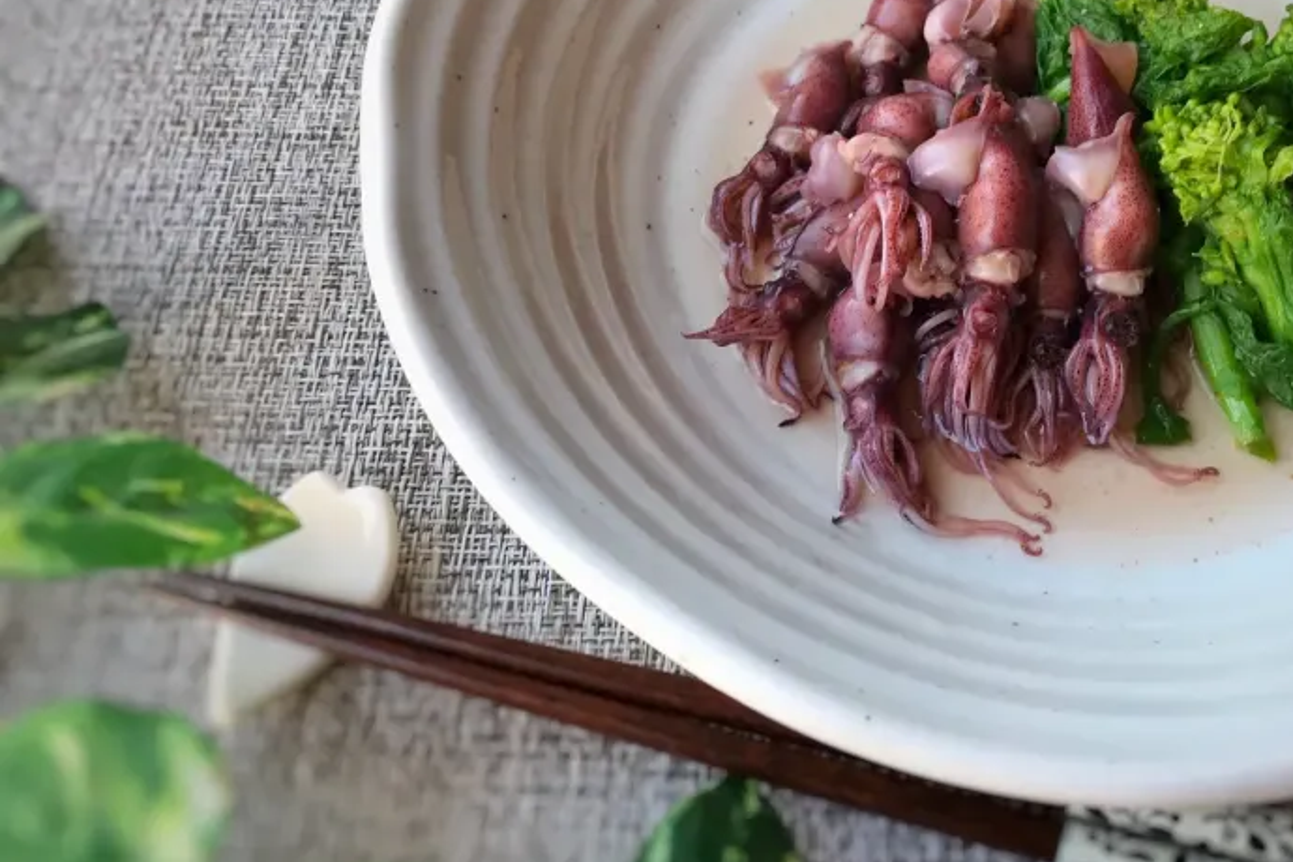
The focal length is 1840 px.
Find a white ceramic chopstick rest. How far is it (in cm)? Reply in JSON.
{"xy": [312, 568], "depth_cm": 27.5}
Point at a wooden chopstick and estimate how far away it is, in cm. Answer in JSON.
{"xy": [624, 707], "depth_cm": 26.4}
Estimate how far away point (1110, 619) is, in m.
0.273
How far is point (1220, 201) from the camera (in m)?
0.294
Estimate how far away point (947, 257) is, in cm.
29.8
